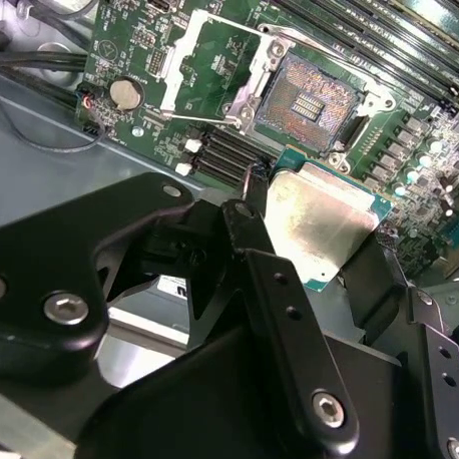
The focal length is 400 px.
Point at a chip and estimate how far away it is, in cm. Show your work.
Location: (309, 105)
Endpoints: (270, 87), (345, 124)
Size in the image = sqrt((345 - 270)^2 + (124 - 87)^2) = 84 px
Actual size ≈ 5.7 cm
Depth = focal length * actual size / size in the image = 400 * 5.7 / 84 = 27.1 cm
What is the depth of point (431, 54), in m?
0.247
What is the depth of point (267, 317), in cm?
7.7
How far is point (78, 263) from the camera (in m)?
0.071
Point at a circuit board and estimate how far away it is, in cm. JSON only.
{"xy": [384, 89], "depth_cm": 26.2}
